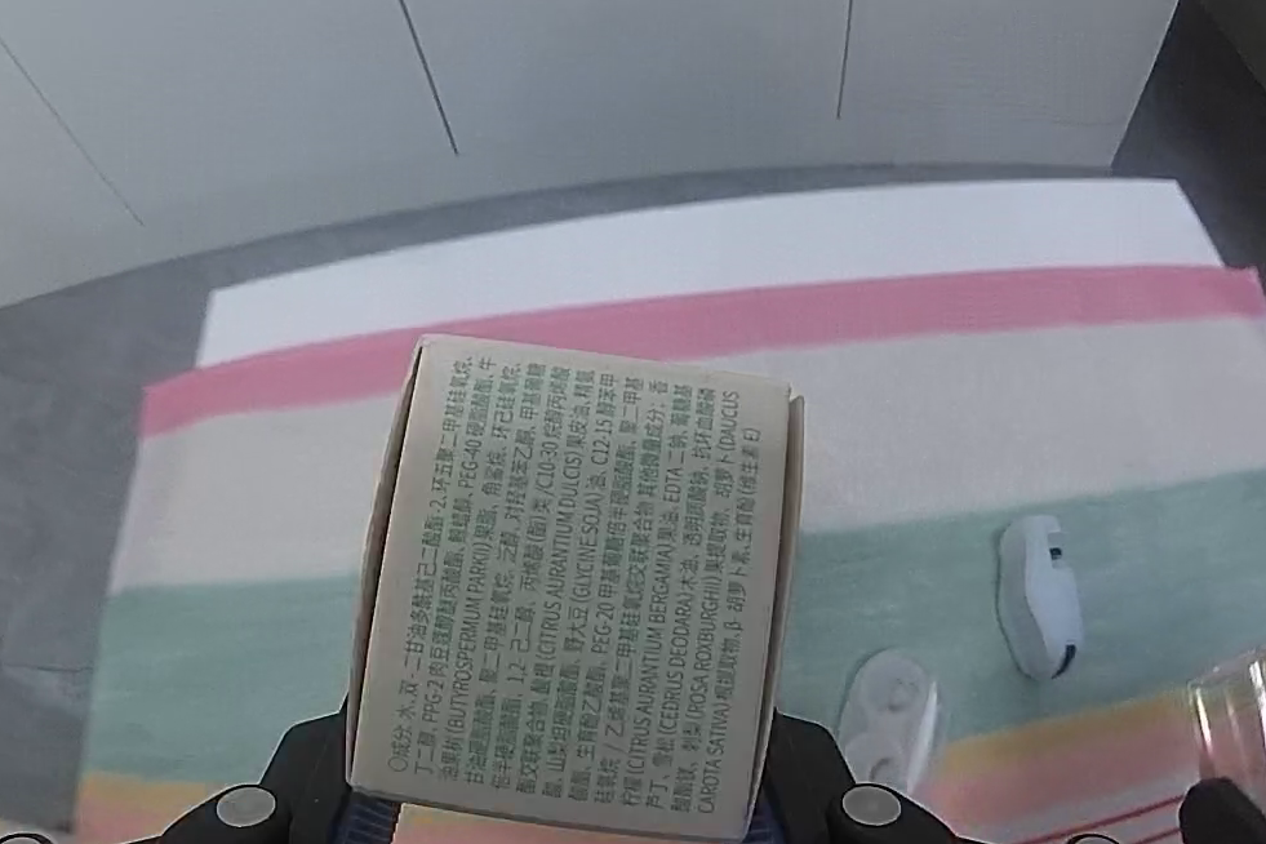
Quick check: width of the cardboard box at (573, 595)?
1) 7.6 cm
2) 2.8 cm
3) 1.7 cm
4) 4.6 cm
4
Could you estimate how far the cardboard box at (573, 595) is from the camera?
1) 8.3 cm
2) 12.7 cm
1
